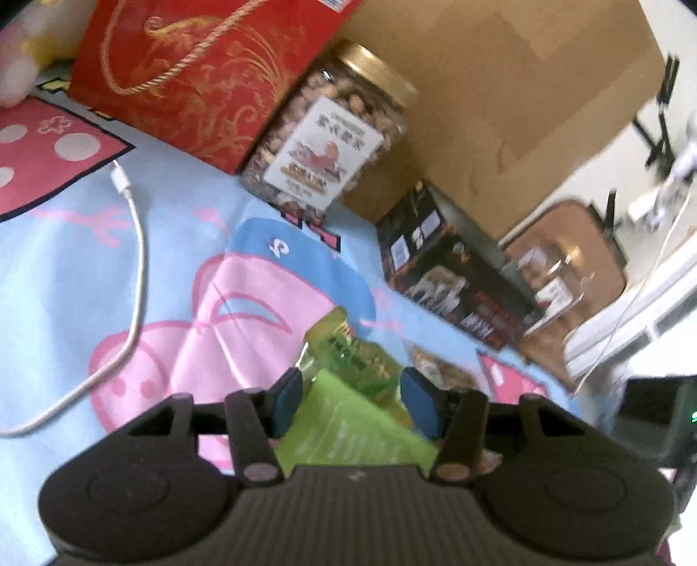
Query: What's the length of the vector from the cartoon cloth at <131, 270> to the surface at <424, 351>?
Result: Approx. 230mm.
Query: Is the camera closer to the surface at <181, 292> than to the surface at <482, 192>? Answer yes or no.
Result: Yes.
Query: I want to know how far the cartoon cloth at <131, 270> is from the camera.
Result: Approx. 139mm.
